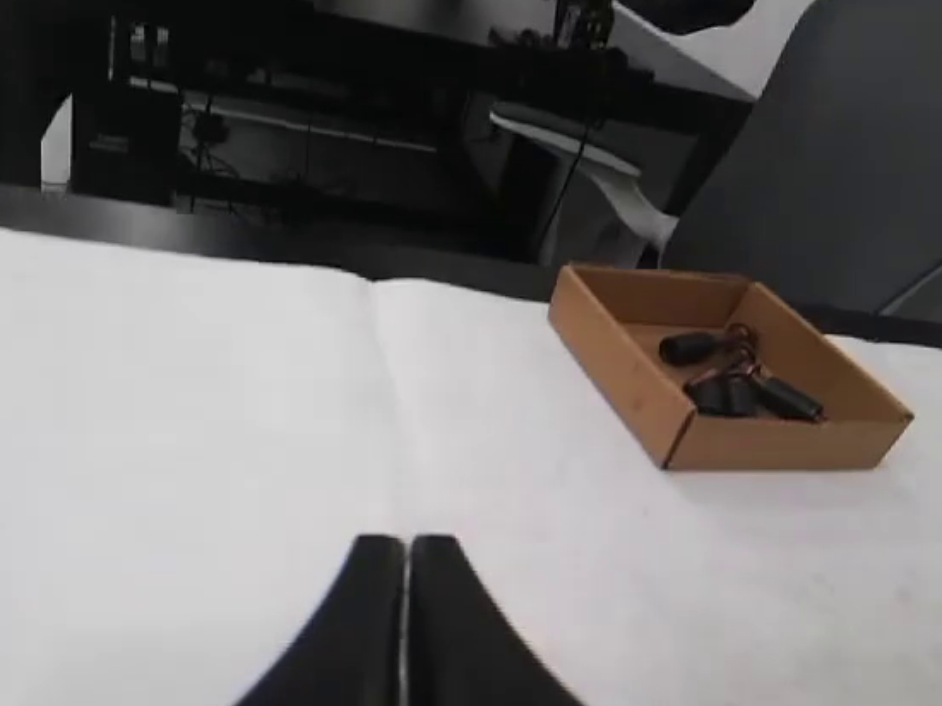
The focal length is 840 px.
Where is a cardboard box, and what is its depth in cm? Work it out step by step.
Position in the image: (862, 430)
Endpoints: (581, 363), (880, 384)
Span in pixels = √((880 − 581)² + (384 − 363)²) = 300 px
Actual span ≈ 16.9 cm
Distance from the camera = focal length × actual span / span in pixels = 840 × 16.9 / 300 = 47.3 cm
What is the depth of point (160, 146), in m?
1.63
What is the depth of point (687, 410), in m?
0.41
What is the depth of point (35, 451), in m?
0.34
